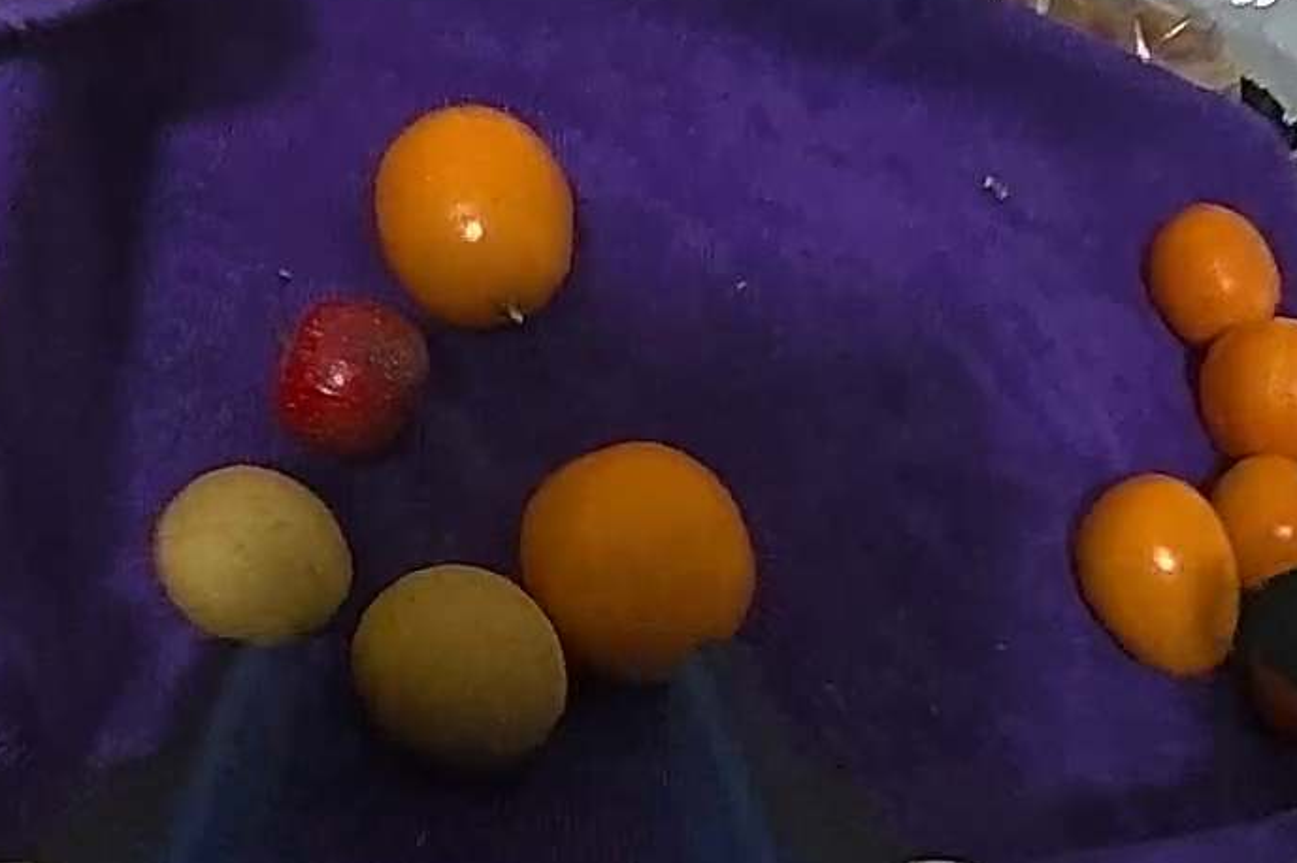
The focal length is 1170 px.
Of two statements, 'the red fruit at (359, 355) is left of the centre' and 'the red fruit at (359, 355) is right of the centre', which is false, the second or the first?
=> The second.
Relative to the red fruit at (359, 355), is steering to the right a move toward or away from it?
=> Away from.
